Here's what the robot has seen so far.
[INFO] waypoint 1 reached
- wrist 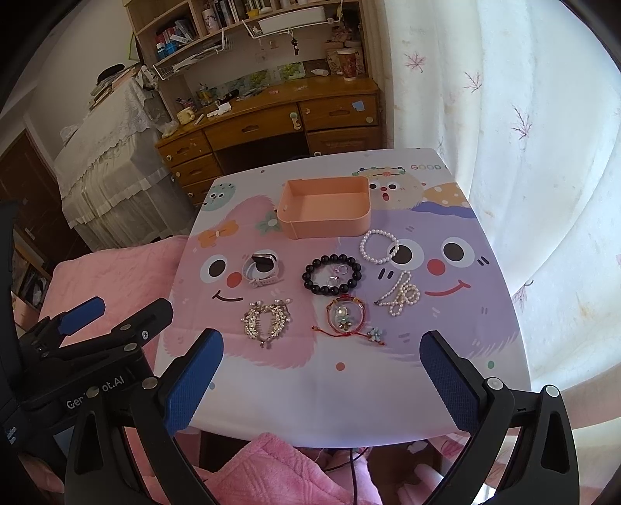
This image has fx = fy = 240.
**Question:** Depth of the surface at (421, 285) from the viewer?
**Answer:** around 366 millimetres

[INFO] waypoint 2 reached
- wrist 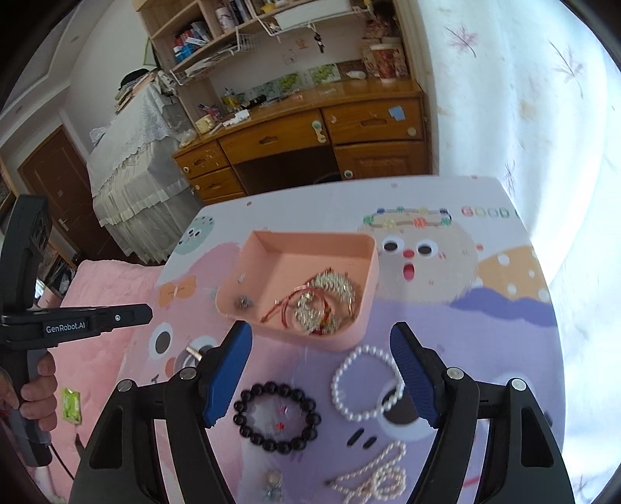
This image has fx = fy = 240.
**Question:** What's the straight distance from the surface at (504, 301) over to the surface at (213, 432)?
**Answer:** around 369 millimetres

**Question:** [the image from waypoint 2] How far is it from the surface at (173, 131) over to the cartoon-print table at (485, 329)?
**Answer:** around 1546 millimetres

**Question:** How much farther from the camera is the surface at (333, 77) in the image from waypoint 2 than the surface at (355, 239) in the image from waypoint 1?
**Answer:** 535 millimetres

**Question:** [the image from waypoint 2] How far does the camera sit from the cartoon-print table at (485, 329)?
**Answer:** around 200 millimetres

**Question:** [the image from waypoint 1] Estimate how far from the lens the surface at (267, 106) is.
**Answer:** around 856 millimetres

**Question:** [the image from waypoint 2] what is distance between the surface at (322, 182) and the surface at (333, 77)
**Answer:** around 629 millimetres

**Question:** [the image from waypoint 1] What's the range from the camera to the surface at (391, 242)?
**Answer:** around 422 millimetres

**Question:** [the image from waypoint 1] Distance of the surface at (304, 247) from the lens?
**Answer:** around 451 millimetres

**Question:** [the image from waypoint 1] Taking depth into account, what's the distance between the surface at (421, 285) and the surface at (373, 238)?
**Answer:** around 126 millimetres

